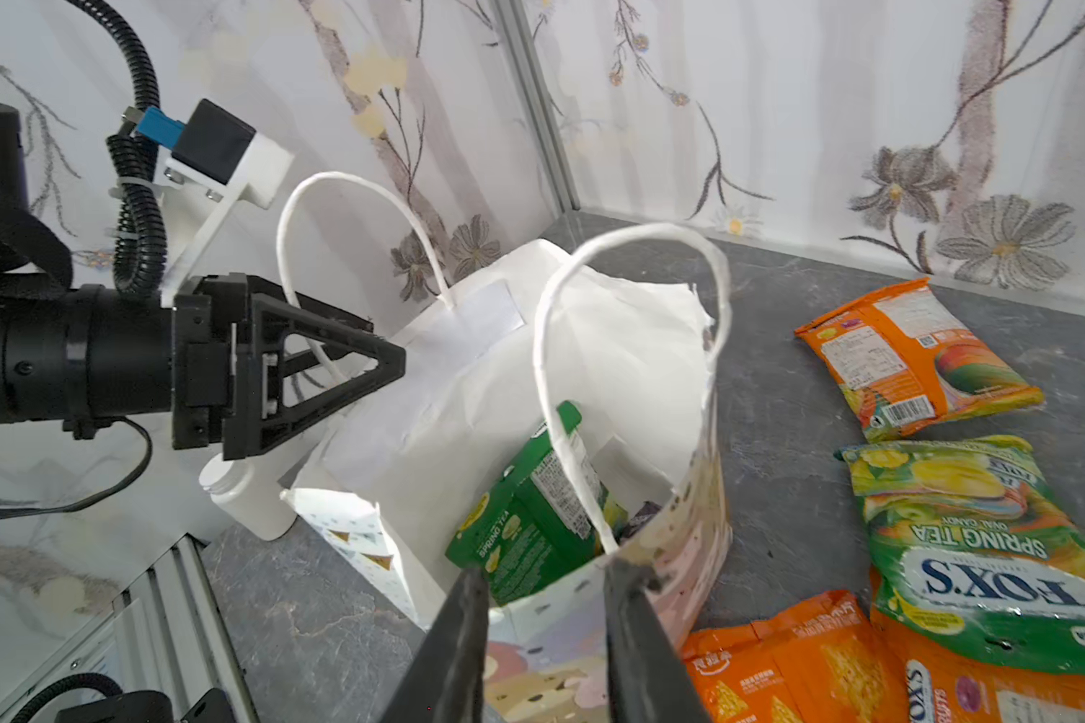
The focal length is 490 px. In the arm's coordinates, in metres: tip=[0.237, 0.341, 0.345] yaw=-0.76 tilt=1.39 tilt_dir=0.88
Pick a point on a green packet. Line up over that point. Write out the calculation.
Green packet: pixel (522, 519)
Where the gripper would land: below the picture
Gap right in the picture ≈ -0.084 m
Gap up in the picture ≈ 0.146 m
Picture right, in the arm's axes = (cos(yaw), sin(yaw)) = (cos(-0.76), sin(-0.76)) = (0.725, -0.689)
Picture up, in the arm's axes = (-sin(yaw), cos(yaw)) = (0.689, 0.725)
Move = gap right · picture right + gap up · picture up = -0.084 · (0.725, -0.689) + 0.146 · (0.689, 0.725) = (0.040, 0.164) m
Target = tip + move = (0.237, 0.341) + (0.040, 0.164) = (0.277, 0.505) m
Distance to move = √(0.040² + 0.164²) = 0.169 m
Lined up already (within 0.02 m)? 0.169 ≥ 0.02, so no
